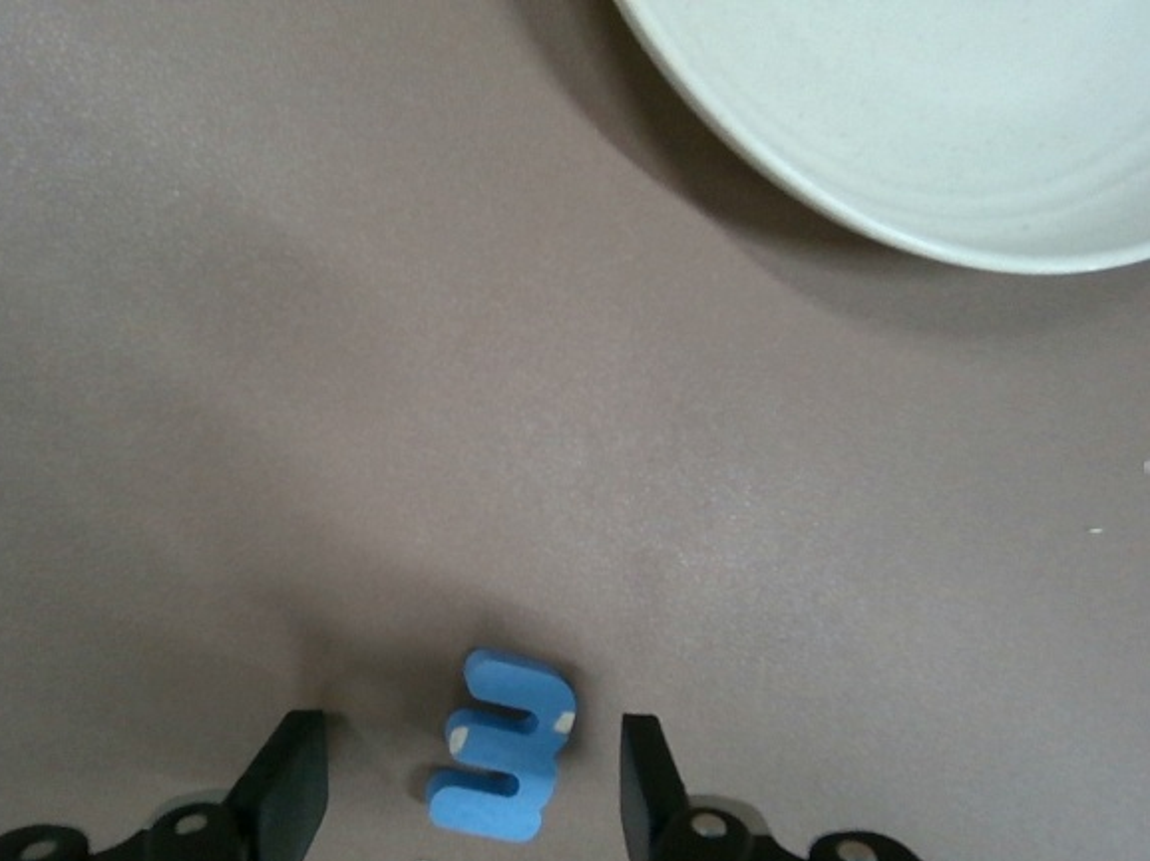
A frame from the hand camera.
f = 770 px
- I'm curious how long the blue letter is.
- 3.7 cm.
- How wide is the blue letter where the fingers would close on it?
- 2.4 cm.
